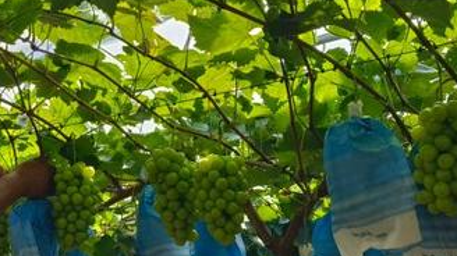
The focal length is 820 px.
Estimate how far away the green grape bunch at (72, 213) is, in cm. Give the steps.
Edges: (75, 162), (75, 251)
Real span ≈ 29.3 cm
Apparent span = 251 - 162 = 89 px
Depth = focal length · real span / apparent span = 820 · 29.3 / 89 = 270.0 cm
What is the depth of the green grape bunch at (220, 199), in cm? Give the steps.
Edges: (220, 155), (220, 243)
Real span ≈ 27.6 cm
Apparent span = 243 - 155 = 88 px
Depth = focal length · real span / apparent span = 820 · 27.6 / 88 = 257.2 cm
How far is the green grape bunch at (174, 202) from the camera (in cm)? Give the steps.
Edges: (170, 149), (176, 242)
Real span ≈ 31.0 cm
Apparent span = √((176 - 170)² + (242 - 149)²) = 93 px
Depth = focal length · real span / apparent span = 820 · 31.0 / 93 = 273.3 cm
